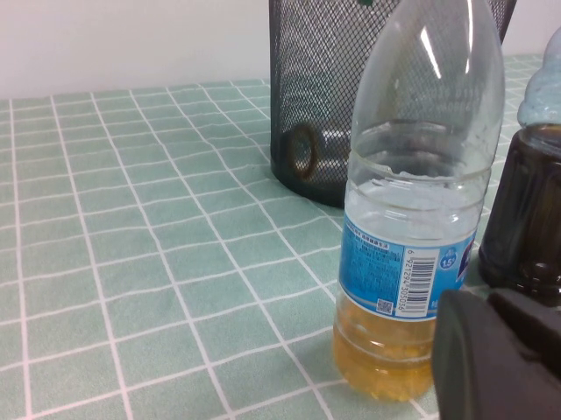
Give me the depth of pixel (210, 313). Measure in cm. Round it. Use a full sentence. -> Pixel (210, 313) is at a depth of 34 cm.
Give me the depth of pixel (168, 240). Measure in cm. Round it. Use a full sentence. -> Pixel (168, 240) is at a depth of 41 cm.
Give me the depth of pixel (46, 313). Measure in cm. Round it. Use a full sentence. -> Pixel (46, 313) is at a depth of 34 cm.
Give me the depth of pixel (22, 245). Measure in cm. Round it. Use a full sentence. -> Pixel (22, 245) is at a depth of 40 cm.
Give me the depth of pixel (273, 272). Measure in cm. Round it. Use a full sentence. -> Pixel (273, 272) is at a depth of 38 cm.
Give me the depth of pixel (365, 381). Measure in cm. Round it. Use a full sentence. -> Pixel (365, 381) is at a depth of 28 cm.
